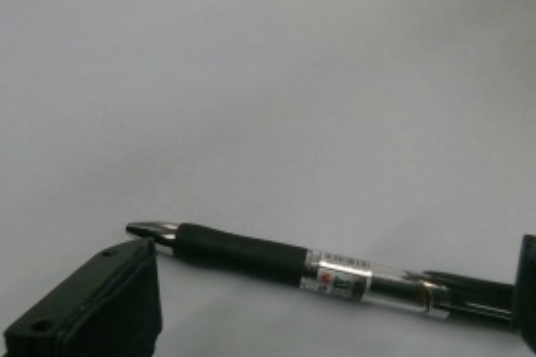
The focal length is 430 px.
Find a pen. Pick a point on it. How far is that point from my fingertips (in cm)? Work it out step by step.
Where the fingertips would meet: at (330, 257), depth: about 11.2 cm
Pen: at (434, 294), depth: about 12.3 cm
Forward = object depth - fingertip depth = 12.3 - 11.2 = 1.1 cm
Right of the fingertips: about 3.1 cm
Down from the fingertips: about 1.2 cm
Total distance = sqrt(forward^2 + right^2 + down^2) = sqrt(1.1^2 + 3.1^2 + 1.2^2) = 3.5 cm
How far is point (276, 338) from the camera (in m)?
0.121
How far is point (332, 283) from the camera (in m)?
0.123
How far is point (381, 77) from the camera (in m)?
0.174
